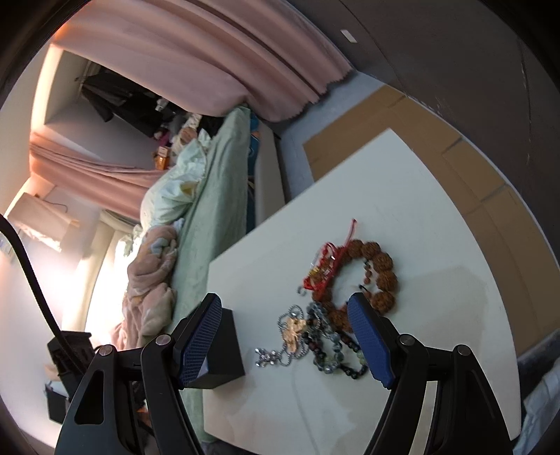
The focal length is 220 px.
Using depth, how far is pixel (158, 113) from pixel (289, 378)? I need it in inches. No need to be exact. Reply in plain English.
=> The segment joining pixel (158, 113) and pixel (289, 378) has a length of 102 inches.
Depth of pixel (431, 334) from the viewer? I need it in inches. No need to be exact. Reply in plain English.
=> Pixel (431, 334) appears at a camera distance of 5 inches.
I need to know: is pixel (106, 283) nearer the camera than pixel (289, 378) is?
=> no
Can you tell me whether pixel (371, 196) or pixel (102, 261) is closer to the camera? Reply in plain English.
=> Between pixel (371, 196) and pixel (102, 261), the one that comes first in depth is pixel (371, 196).
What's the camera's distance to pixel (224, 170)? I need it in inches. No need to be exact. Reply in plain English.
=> From the lens, pixel (224, 170) is about 30 inches away.
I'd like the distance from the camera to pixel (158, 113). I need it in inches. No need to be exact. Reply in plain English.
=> Pixel (158, 113) has a depth from the camera of 69 inches.
